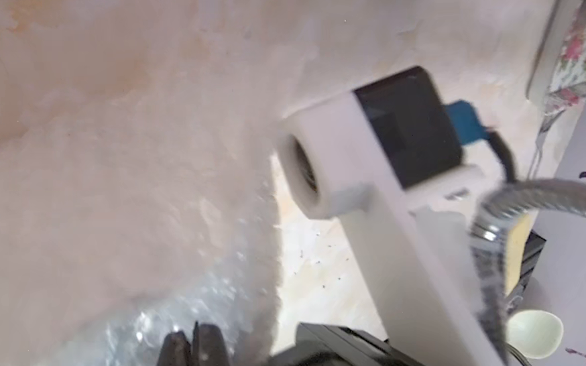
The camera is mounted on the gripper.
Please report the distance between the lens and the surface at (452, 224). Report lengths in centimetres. Depth: 15.1 centimetres.
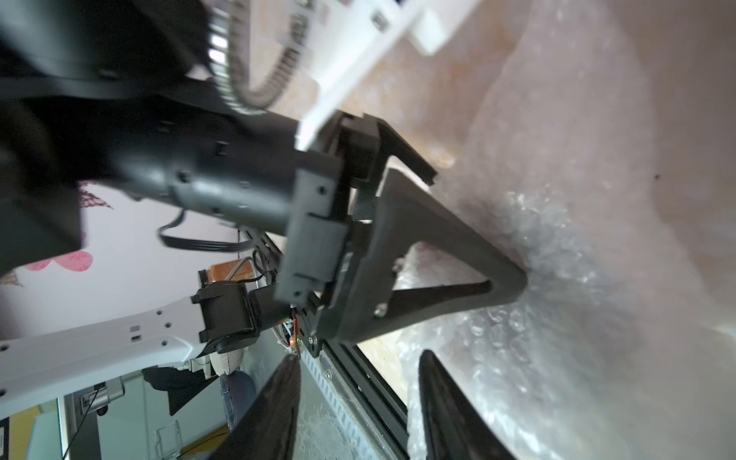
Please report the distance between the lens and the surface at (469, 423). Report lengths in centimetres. Depth: 6.3 centimetres.
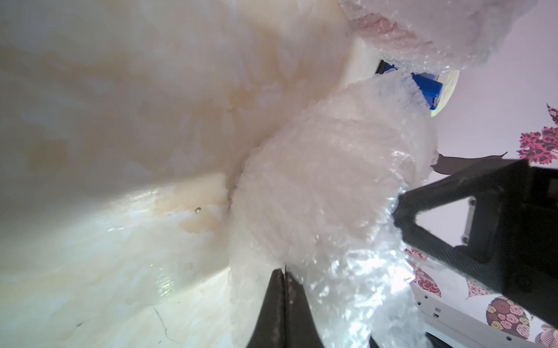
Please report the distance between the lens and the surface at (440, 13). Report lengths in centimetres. Depth: 10.2 centimetres.
